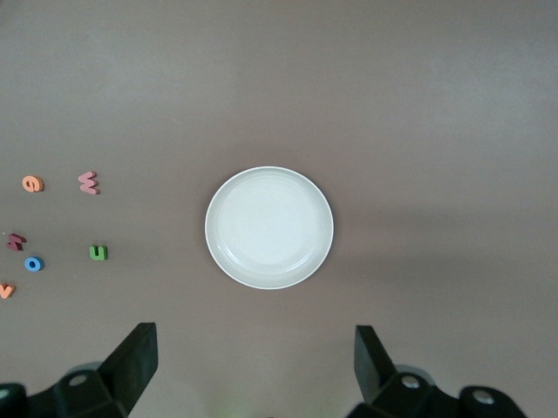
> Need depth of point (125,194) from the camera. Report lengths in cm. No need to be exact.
53cm
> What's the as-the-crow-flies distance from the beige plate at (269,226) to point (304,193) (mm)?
77mm
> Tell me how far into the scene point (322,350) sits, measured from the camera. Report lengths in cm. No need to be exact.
60cm
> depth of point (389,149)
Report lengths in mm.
516mm
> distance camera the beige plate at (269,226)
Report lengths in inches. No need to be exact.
21in
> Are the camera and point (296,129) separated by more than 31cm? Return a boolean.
True
